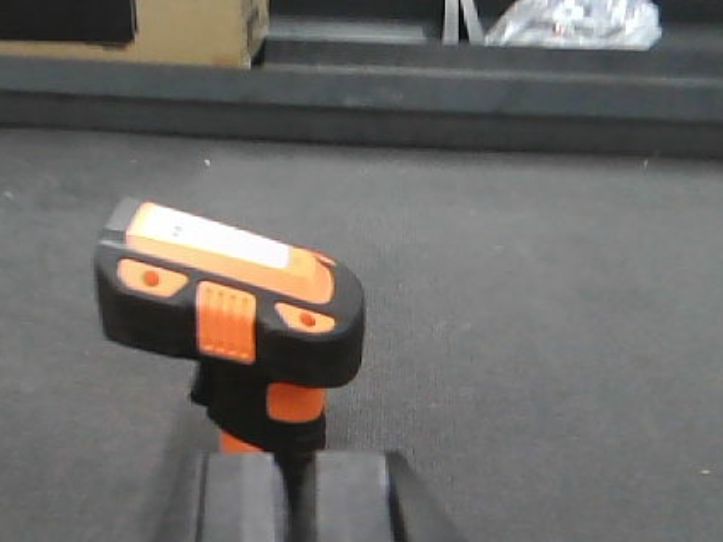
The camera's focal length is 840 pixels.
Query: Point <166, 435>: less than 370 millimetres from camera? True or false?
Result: false
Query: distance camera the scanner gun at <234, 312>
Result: around 293 millimetres
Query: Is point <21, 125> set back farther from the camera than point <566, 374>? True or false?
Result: true
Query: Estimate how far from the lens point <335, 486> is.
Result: around 102 millimetres
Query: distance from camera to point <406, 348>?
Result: around 569 millimetres
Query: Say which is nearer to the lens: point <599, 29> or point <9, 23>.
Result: point <9, 23>
